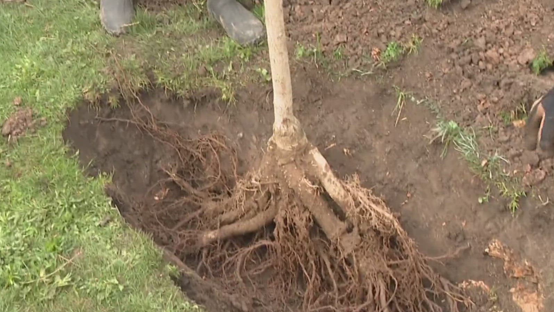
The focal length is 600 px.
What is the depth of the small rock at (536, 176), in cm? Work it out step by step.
Edge pixels: (522, 181), (546, 172)
Real size ≈ 10.8 cm
Size in pixels = √((546 − 522)² + (181 − 172)²) = 26 px
Depth = focal length × real size / size in pixels = 600 × 10.8 / 26 = 249.2 cm
